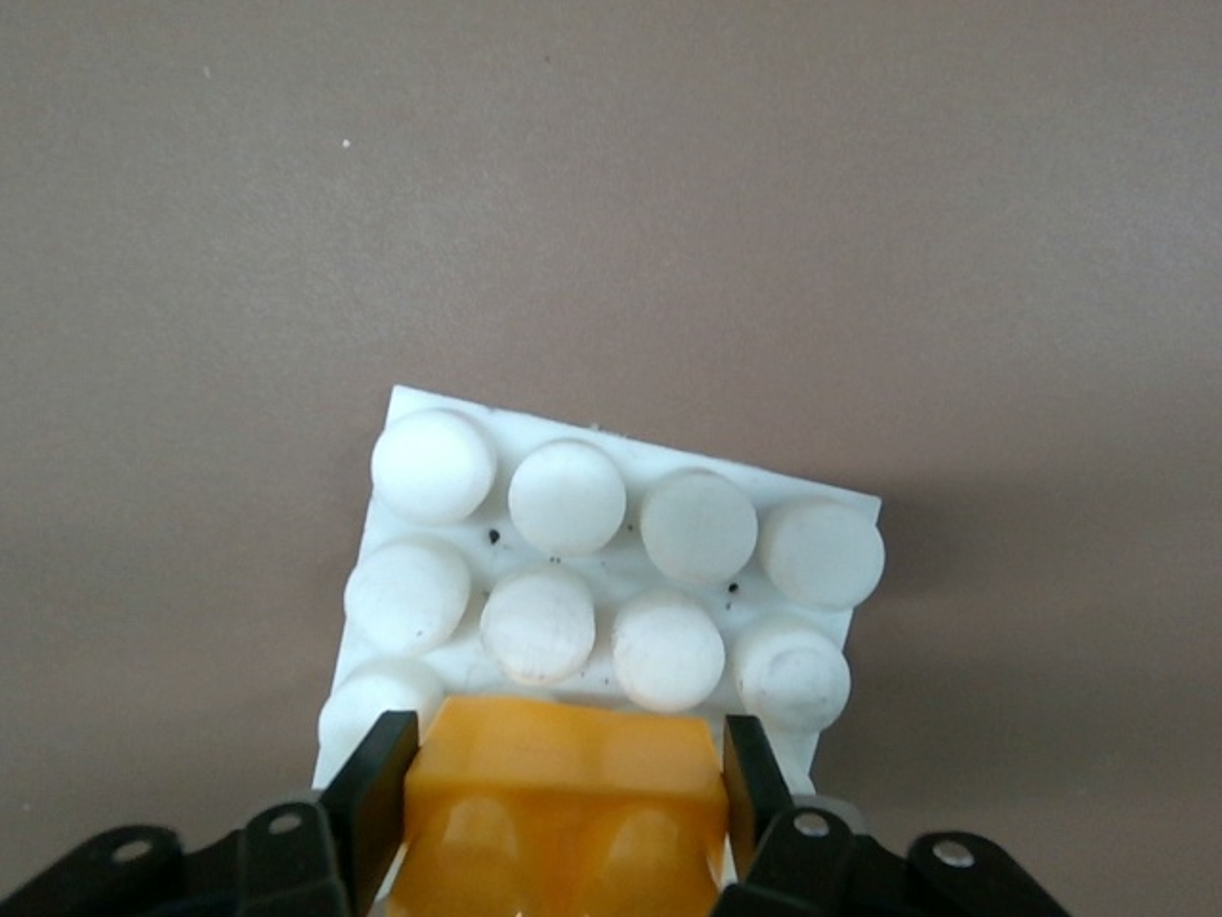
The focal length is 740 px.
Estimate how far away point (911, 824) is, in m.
0.209
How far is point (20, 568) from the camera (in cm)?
18.8
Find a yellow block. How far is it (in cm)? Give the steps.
Location: (564, 765)
Edges: (405, 806), (728, 806)
Apparent size = 728 - 405 = 323 px
Physical size ≈ 5.8 cm
Depth = focal length · physical size / apparent size = 740 · 5.8 / 323 = 13.3 cm
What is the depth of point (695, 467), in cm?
18.6
